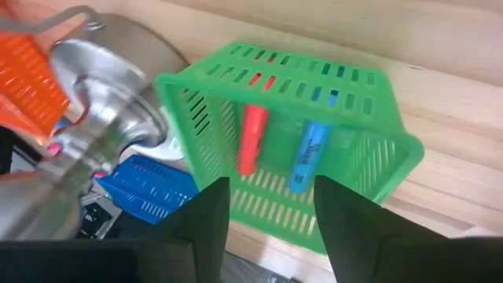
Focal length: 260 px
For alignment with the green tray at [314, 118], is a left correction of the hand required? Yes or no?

no

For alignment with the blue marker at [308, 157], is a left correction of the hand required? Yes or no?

no

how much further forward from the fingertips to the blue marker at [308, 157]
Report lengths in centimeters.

That'd be 6.5 cm.

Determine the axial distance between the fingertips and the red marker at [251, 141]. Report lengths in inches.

3.1 in.

